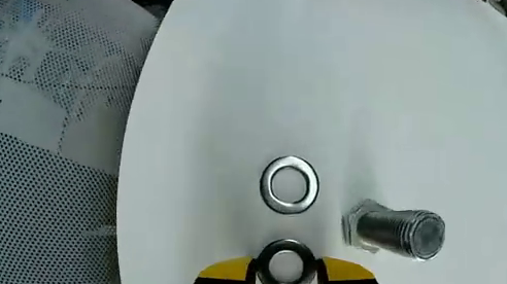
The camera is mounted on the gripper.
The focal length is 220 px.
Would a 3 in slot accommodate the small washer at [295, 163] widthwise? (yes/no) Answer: Yes.
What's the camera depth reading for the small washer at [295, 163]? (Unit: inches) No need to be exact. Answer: ~5 in.
